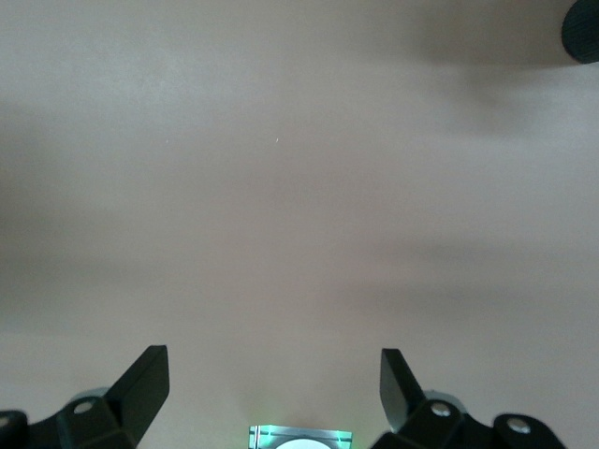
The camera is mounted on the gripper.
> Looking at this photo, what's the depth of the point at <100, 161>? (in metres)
around 0.574 metres
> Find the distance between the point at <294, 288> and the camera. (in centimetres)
around 62.0 centimetres
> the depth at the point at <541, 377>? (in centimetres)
around 65.5 centimetres
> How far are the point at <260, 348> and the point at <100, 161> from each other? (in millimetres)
around 413 millimetres
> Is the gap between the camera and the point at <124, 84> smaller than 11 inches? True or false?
false
